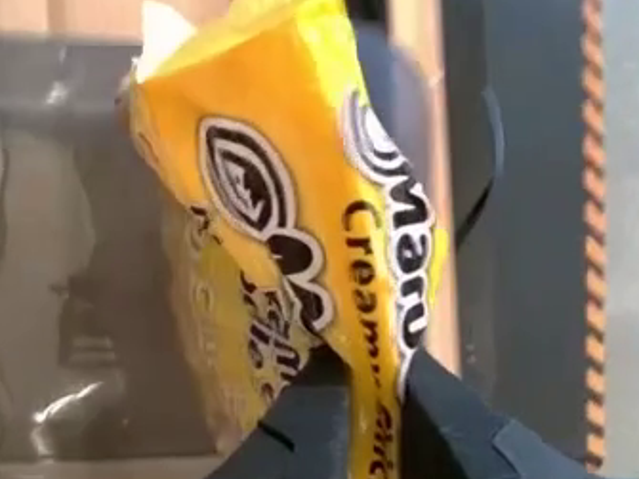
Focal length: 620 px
depth of the spot at [569, 123]
Use mm. Roughly is fine. Answer in JSON. Answer: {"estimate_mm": 1188}
depth of the spot at [363, 298]
Use mm. Roughly is fine. Answer in JSON. Answer: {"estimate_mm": 89}
depth of the spot at [258, 256]
Use mm. Roughly is fine. Answer in JSON. Answer: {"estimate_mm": 98}
